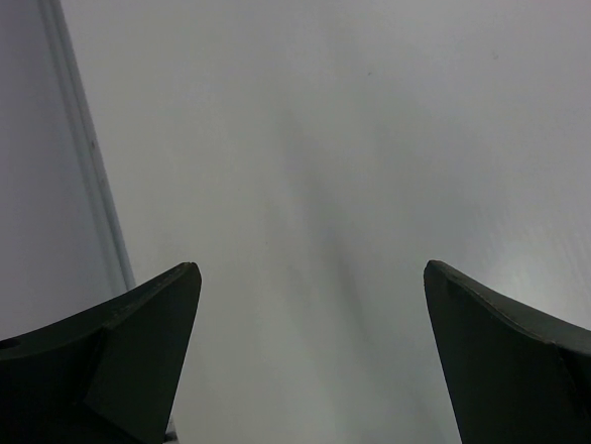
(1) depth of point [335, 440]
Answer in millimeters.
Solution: 295 mm.
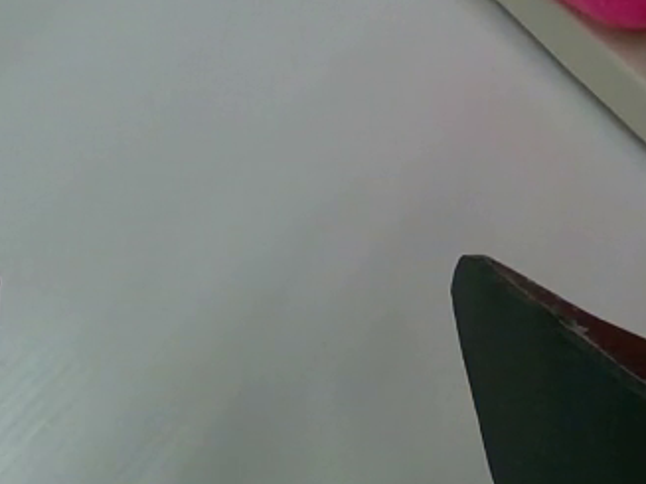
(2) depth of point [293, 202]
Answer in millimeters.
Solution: 285 mm.
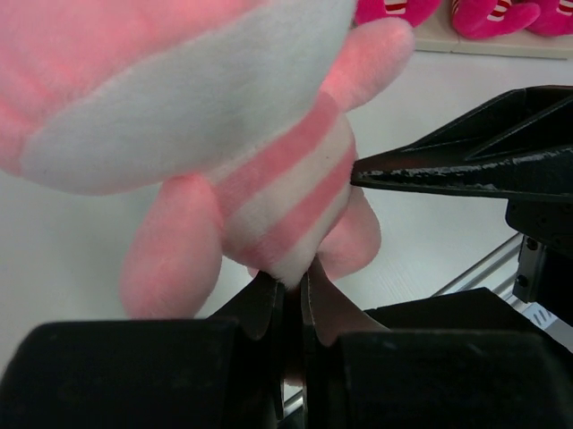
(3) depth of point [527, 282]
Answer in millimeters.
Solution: 171 mm.
